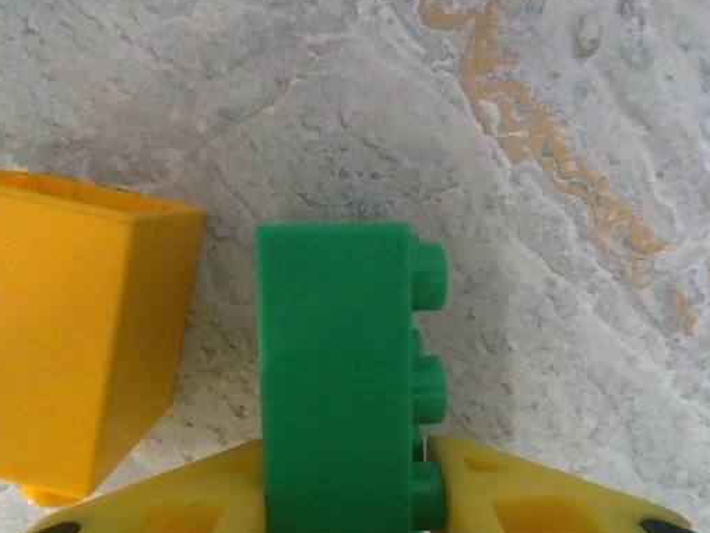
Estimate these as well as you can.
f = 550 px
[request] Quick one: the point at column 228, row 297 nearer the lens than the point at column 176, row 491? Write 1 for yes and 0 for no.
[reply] 0
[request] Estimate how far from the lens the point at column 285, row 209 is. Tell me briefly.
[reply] I'd say 98 millimetres.
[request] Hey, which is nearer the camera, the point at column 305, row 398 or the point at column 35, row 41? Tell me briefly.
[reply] The point at column 305, row 398 is the nearer one.
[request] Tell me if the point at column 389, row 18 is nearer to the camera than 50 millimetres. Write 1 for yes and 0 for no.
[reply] 0
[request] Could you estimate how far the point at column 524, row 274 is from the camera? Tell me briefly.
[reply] It's 99 millimetres away.
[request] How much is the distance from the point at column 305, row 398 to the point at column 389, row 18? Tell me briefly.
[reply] The distance is about 65 millimetres.
